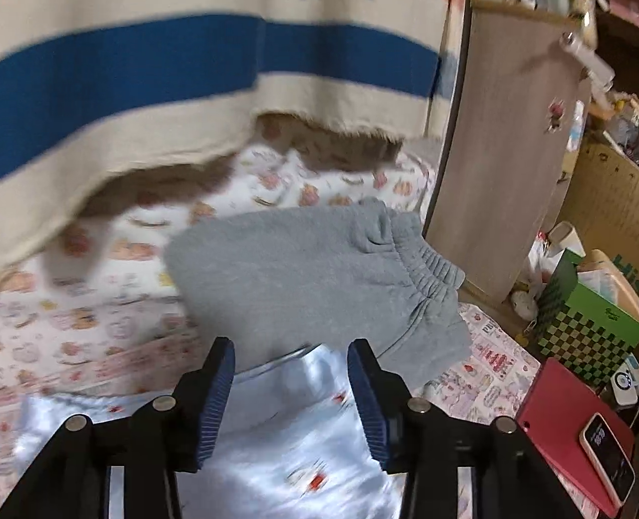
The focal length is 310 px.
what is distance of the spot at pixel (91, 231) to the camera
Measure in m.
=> Approximately 0.219 meters.
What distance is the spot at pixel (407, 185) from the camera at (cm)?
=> About 47.3 centimeters from the camera.
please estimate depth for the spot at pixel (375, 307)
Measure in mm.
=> The camera is 295 millimeters from the spot at pixel (375, 307).
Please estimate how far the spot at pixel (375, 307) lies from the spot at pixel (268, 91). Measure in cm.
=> Looks like 25.2 centimeters.
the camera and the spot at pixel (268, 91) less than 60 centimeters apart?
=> yes
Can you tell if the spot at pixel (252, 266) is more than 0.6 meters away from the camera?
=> no
